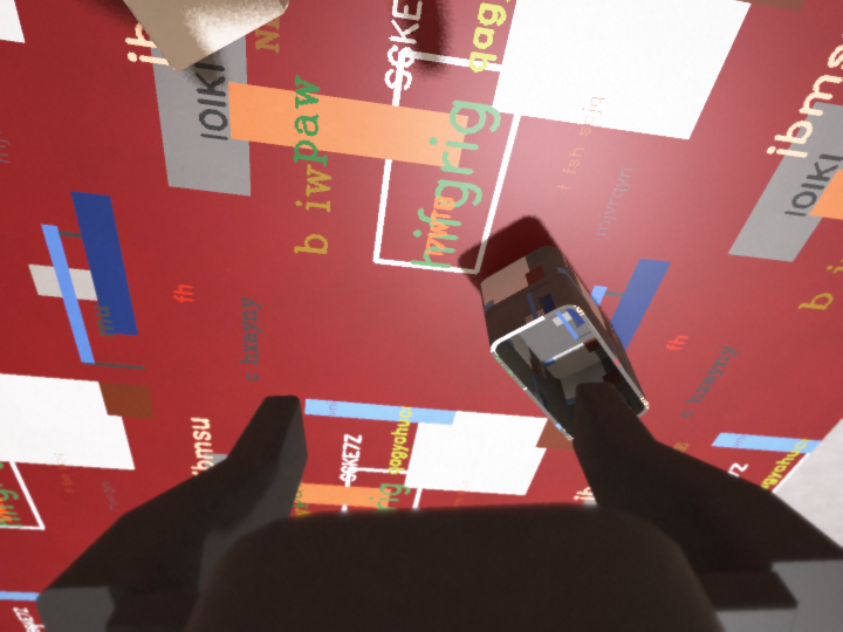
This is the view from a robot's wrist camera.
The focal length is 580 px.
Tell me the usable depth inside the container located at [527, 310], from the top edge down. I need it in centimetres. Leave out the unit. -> 3.8
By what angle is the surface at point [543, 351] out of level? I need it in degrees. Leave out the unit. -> 1
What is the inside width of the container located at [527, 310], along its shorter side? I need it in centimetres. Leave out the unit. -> 3.5
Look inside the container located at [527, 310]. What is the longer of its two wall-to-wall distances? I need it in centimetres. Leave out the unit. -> 7.3
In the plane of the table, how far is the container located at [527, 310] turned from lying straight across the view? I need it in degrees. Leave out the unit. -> 54
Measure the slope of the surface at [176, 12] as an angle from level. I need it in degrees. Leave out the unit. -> 0
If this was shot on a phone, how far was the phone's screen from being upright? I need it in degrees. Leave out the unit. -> 50
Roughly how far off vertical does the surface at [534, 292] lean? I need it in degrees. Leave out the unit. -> 0
